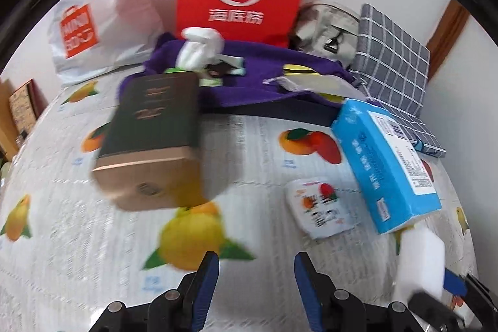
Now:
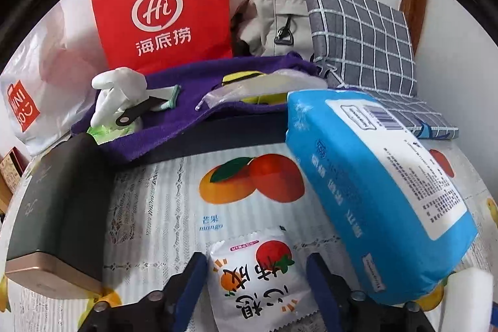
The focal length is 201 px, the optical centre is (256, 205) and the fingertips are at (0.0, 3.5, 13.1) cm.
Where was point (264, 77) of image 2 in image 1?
[321, 77]
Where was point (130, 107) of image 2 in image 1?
[211, 63]
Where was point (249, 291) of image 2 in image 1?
[319, 210]
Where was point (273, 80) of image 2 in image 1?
[330, 83]
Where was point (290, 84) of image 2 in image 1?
[341, 89]
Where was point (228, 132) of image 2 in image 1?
[299, 110]
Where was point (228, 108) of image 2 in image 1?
[306, 95]
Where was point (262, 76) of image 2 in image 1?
[318, 76]
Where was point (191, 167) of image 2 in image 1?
[269, 125]
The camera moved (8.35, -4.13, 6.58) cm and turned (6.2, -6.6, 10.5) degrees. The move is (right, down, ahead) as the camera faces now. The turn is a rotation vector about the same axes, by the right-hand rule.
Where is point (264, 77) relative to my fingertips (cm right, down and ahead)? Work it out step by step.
In image 1: (321, 77)
Lens distortion: too large to triangulate
Estimated depth ≈ 18.6 cm
Right of the camera ≈ 0.9 cm
Down from the camera ≈ -14.0 cm
Offset = (right, down, depth) − fingertips = (0.9, -14.0, 18.6) − (0.0, 3.5, 13.1) = (0.9, -17.5, 5.5) cm
Between the fingers? no
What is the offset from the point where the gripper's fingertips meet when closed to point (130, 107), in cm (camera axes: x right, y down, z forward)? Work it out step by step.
In image 1: (211, 63)
Lens distortion: too large to triangulate
Estimated depth ≈ 18.2 cm
Right of the camera ≈ -15.0 cm
Down from the camera ≈ -11.7 cm
Offset = (right, down, depth) − fingertips = (-15.0, -11.7, 18.2) − (0.0, 3.5, 13.1) = (-15.0, -15.2, 5.1) cm
Between the fingers? no
